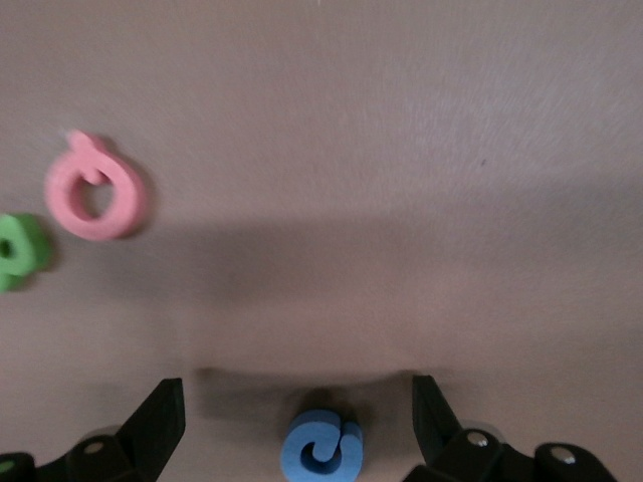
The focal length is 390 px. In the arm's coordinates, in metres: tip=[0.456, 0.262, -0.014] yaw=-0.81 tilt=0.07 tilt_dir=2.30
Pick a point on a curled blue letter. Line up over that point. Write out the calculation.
Curled blue letter: pixel (322, 450)
Where the gripper would land: (298, 384)
Error right in the image ~ 0.012 m
Error up in the image ~ -0.015 m
Image right, in the arm's axes = (cos(yaw), sin(yaw)) = (cos(-0.81), sin(-0.81)) = (0.689, -0.724)
Image up, in the arm's axes = (-sin(yaw), cos(yaw)) = (0.724, 0.689)
Move = error right * image right + error up * image up = 0.012 * (0.689, -0.724) + (-0.015) * (0.724, 0.689) = (-0.003, -0.019) m
Target = tip + move = (0.456, 0.262) + (-0.003, -0.019) = (0.453, 0.243) m
Distance to move = sqrt((-0.003)**2 + (-0.019)**2) = 0.019 m
Lined up to begin with (within 0.02 m)? 0.019 < 0.02, so yes
